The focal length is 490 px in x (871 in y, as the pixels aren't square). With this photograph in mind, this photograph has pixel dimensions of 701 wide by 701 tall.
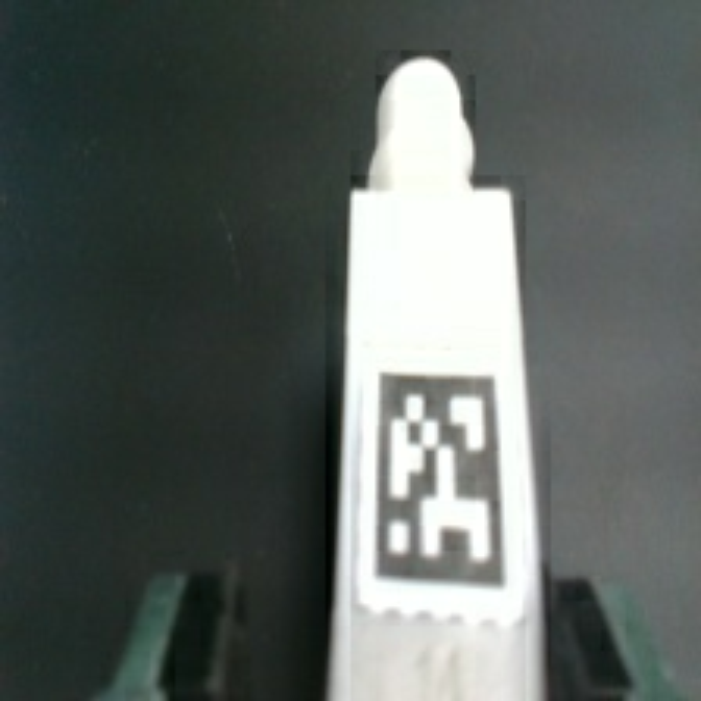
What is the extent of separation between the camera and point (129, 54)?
152mm

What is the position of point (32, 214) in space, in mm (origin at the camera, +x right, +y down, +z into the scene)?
(-88, -20, 136)

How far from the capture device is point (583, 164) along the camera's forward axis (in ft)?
0.44

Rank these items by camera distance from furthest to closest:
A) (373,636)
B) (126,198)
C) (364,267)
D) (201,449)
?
(126,198), (201,449), (364,267), (373,636)

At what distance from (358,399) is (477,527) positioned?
0.069 feet

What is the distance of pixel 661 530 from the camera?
0.11 meters

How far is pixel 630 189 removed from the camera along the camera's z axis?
0.434 ft

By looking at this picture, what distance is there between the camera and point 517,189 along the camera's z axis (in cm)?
13.3

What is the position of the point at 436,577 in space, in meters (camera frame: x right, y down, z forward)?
(0.011, 0.019, 0.070)

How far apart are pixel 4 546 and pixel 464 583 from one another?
0.10 meters

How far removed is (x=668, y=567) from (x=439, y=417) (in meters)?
0.06

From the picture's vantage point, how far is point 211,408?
0.385ft

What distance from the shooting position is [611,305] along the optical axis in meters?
0.12

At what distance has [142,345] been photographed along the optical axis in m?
0.12

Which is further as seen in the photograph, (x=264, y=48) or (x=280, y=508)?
(x=264, y=48)

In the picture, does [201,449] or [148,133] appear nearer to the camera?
[201,449]

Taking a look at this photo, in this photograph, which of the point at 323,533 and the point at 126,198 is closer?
the point at 323,533

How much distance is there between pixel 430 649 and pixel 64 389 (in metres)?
0.10

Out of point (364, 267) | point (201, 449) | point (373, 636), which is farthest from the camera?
point (201, 449)

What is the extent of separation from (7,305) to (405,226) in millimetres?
104

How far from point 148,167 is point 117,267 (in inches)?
0.77

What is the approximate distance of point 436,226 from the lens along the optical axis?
95 mm

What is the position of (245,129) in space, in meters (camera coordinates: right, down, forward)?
(-0.032, -0.035, 0.142)
